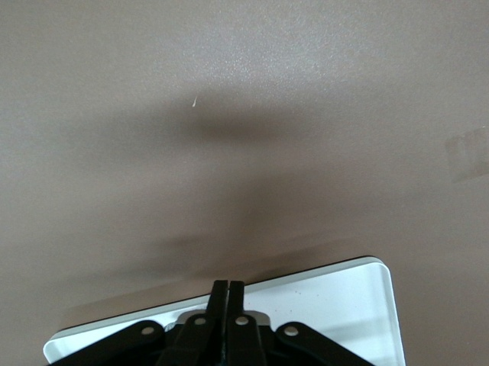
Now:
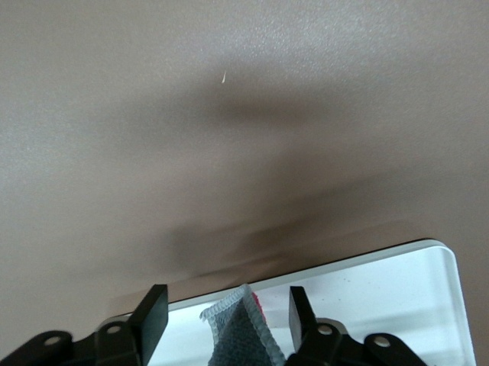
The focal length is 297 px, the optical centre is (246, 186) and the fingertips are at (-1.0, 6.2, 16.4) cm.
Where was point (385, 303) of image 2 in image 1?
[331, 314]
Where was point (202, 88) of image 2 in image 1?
[173, 110]
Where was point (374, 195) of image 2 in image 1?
[323, 215]
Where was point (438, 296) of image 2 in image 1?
[376, 308]
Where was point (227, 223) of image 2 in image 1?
[189, 235]
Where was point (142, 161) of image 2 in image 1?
[110, 173]
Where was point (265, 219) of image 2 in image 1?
[225, 233]
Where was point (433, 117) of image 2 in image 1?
[374, 150]
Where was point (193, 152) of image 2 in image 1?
[161, 168]
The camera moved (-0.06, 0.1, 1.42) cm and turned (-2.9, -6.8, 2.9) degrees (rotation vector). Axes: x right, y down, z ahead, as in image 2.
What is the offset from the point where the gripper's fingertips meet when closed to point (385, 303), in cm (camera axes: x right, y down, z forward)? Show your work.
Same point in image 1: (331, 314)
Lens distortion: small, but there's too little parallax to triangulate reliably
Estimated depth: about 18.4 cm
Right of the camera = (x - centre x) * depth / focal length = (385 - 246) * 18.4 / 297 = 8.6 cm
Down from the camera = (y - centre y) * depth / focal length = (303 - 186) * 18.4 / 297 = 7.2 cm
Offset = (right, down, depth) - fingertips = (8.6, 7.2, 18.4) - (-1.0, 6.2, 16.4) = (9.6, 1.0, 2.0) cm
If I closed now, would that point be between the fingertips? no
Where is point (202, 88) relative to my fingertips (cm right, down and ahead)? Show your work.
Same point in image 1: (173, 110)
Lens distortion: small, but there's too little parallax to triangulate reliably
Estimated depth: about 15.4 cm
Right of the camera = (x - centre x) * depth / focal length = (202 - 246) * 15.4 / 297 = -2.3 cm
Down from the camera = (y - centre y) * depth / focal length = (88 - 186) * 15.4 / 297 = -5.1 cm
Offset = (right, down, depth) - fingertips = (-2.3, -5.1, 15.4) - (-1.0, 6.2, 16.4) = (-1.3, -11.3, -1.0) cm
If I closed now, would that point be between the fingertips? no
